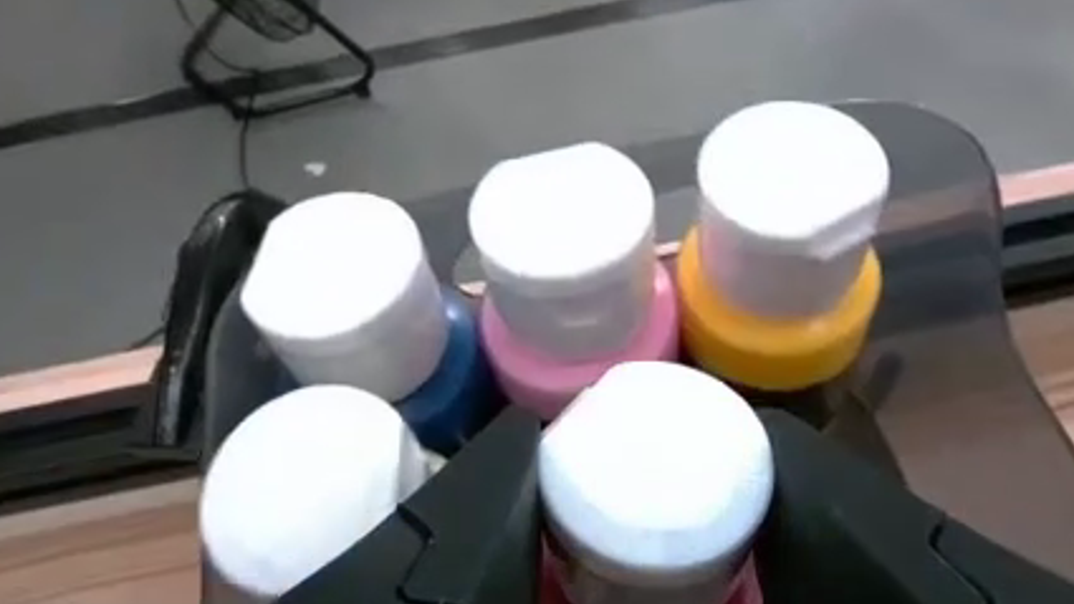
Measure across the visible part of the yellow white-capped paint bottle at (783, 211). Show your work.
Physical size ≈ 4.3 cm
Edge pixels: (770, 391), (792, 101)
Apparent size = sqrt((792 - 770)^2 + (391 - 101)^2) = 291 px
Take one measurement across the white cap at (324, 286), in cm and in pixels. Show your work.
Physical size ≈ 2.8 cm
Edge pixels: (248, 272), (444, 310)
Apparent size = sqrt((444 - 248)^2 + (310 - 272)^2) = 200 px
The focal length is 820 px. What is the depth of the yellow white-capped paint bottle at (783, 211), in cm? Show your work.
Depth = focal length * physical size / apparent size = 820 * 4.3 / 291 = 12.1 cm
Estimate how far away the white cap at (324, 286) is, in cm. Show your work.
Depth = focal length * physical size / apparent size = 820 * 2.8 / 200 = 11.5 cm
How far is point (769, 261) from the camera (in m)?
0.112
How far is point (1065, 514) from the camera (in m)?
0.186
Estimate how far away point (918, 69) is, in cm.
148.5
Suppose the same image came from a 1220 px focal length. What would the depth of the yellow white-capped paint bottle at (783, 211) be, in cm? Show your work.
Depth = focal length * physical size / apparent size = 1220 * 4.3 / 291 = 18.0 cm
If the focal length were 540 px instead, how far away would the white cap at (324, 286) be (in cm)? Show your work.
Depth = focal length * physical size / apparent size = 540 * 2.8 / 200 = 7.6 cm
